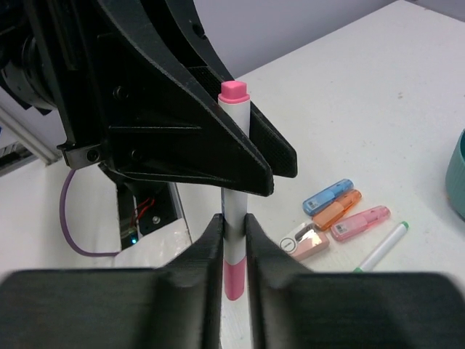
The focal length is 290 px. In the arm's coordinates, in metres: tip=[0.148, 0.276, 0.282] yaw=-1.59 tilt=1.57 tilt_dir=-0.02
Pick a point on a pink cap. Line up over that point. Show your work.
Pink cap: at (234, 91)
Spot straight below the gripper: (235, 213)
Offset right in the picture ≈ 0.019 m
Offset up in the picture ≈ 0.013 m
Picture right, in the arm's axes = (cos(yaw), sin(yaw)) = (cos(-1.59), sin(-1.59)) = (-0.019, -1.000)
Picture up, in the arm's axes = (-sin(yaw), cos(yaw)) = (1.000, -0.019)
Move = offset right × picture right + offset up × picture up = 0.019 × (-0.019, -1.000) + 0.013 × (1.000, -0.019) = (0.013, -0.019) m
New position = tip + move = (0.148, 0.276) + (0.013, -0.019) = (0.161, 0.257) m
Distance to move = √(0.013² + (-0.019)²) = 0.023 m
Already lined up (within 0.02 m)? 0.023 ≥ 0.02, so no
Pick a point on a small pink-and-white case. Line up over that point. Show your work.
Small pink-and-white case: at (305, 242)
Spot straight below the gripper: (235, 213)
Offset right in the picture ≈ 0.022 m
Offset up in the picture ≈ 0.100 m (as if seen from straight overhead; perspective puts the point's pixel below the landing spot)
Picture right, in the arm's axes = (cos(yaw), sin(yaw)) = (cos(-1.59), sin(-1.59)) = (-0.019, -1.000)
Picture up, in the arm's axes = (-sin(yaw), cos(yaw)) = (1.000, -0.019)
Move = offset right × picture right + offset up × picture up = 0.022 × (-0.019, -1.000) + 0.100 × (1.000, -0.019) = (0.100, -0.024) m
New position = tip + move = (0.148, 0.276) + (0.100, -0.024) = (0.248, 0.252) m
Distance to move = √(0.100² + (-0.024)²) = 0.103 m
Already lined up (within 0.02 m)? 0.103 ≥ 0.02, so no
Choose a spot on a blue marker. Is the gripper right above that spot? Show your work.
Blue marker: at (328, 195)
Spot straight below the gripper: (235, 213)
Offset right in the picture ≈ 0.067 m
Offset up in the picture ≈ 0.177 m
Picture right, in the arm's axes = (cos(yaw), sin(yaw)) = (cos(-1.59), sin(-1.59)) = (-0.019, -1.000)
Picture up, in the arm's axes = (-sin(yaw), cos(yaw)) = (1.000, -0.019)
Move = offset right × picture right + offset up × picture up = 0.067 × (-0.019, -1.000) + 0.177 × (1.000, -0.019) = (0.176, -0.070) m
New position = tip + move = (0.148, 0.276) + (0.176, -0.070) = (0.324, 0.206) m
Distance to move = √(0.176² + (-0.070)²) = 0.189 m
Lined up (within 0.02 m)? 0.189 ≥ 0.02, so no
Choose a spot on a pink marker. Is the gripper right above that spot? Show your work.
Pink marker: at (361, 223)
Spot straight below the gripper: (235, 213)
Offset right in the picture ≈ 0.101 m
Offset up in the picture ≈ 0.123 m (as if seen from straight overhead; perspective puts the point's pixel below the landing spot)
Picture right, in the arm's axes = (cos(yaw), sin(yaw)) = (cos(-1.59), sin(-1.59)) = (-0.019, -1.000)
Picture up, in the arm's axes = (-sin(yaw), cos(yaw)) = (1.000, -0.019)
Move = offset right × picture right + offset up × picture up = 0.101 × (-0.019, -1.000) + 0.123 × (1.000, -0.019) = (0.121, -0.103) m
New position = tip + move = (0.148, 0.276) + (0.121, -0.103) = (0.269, 0.173) m
Distance to move = √(0.121² + (-0.103)²) = 0.159 m
Lined up (within 0.02 m)? 0.159 ≥ 0.02, so no
